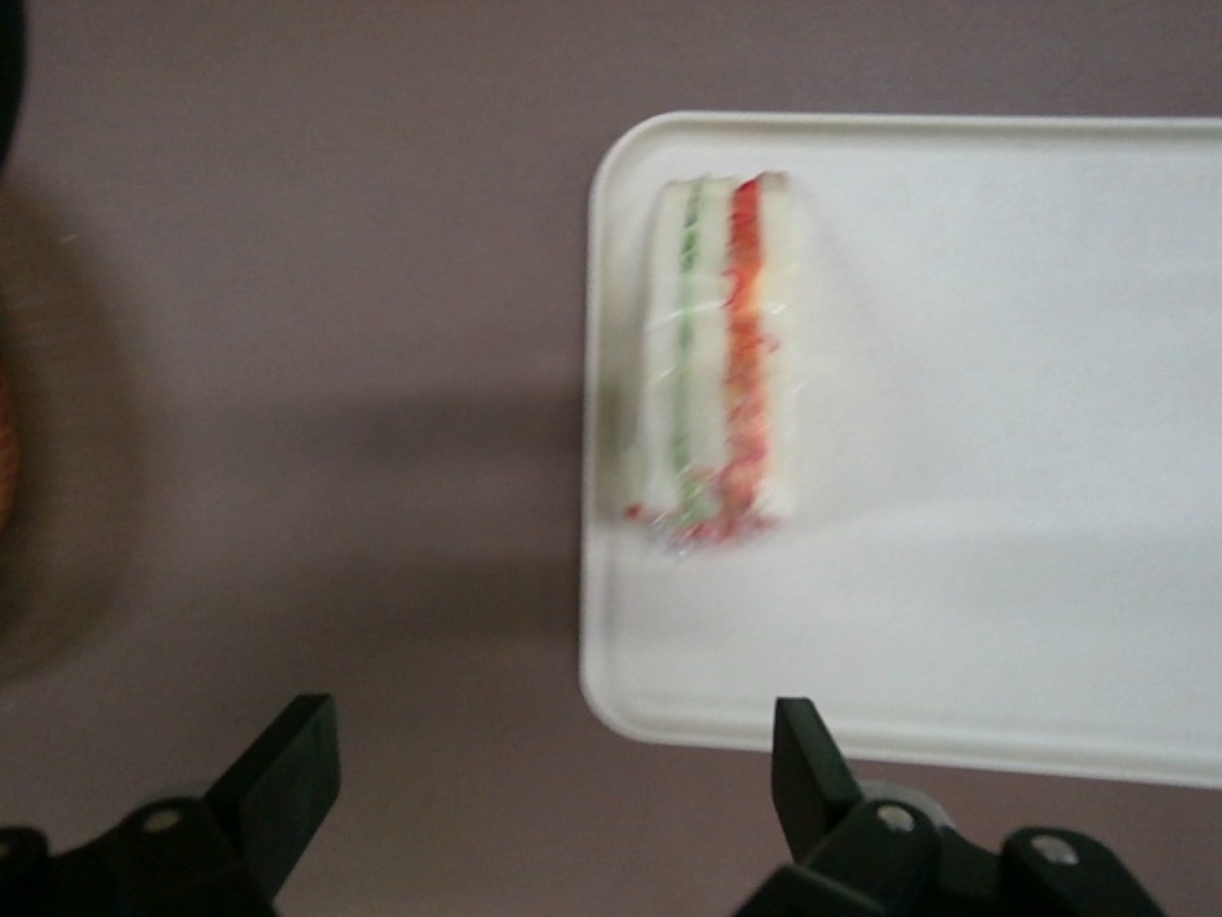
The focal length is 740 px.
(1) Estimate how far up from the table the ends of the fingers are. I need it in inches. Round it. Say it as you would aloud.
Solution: Seven inches
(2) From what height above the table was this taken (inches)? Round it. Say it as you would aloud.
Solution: Twelve inches
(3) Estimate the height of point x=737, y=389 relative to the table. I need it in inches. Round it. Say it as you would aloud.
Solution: Three inches
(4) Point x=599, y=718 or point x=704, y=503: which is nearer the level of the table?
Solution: Point x=599, y=718
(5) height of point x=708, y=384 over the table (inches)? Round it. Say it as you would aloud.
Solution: Three inches
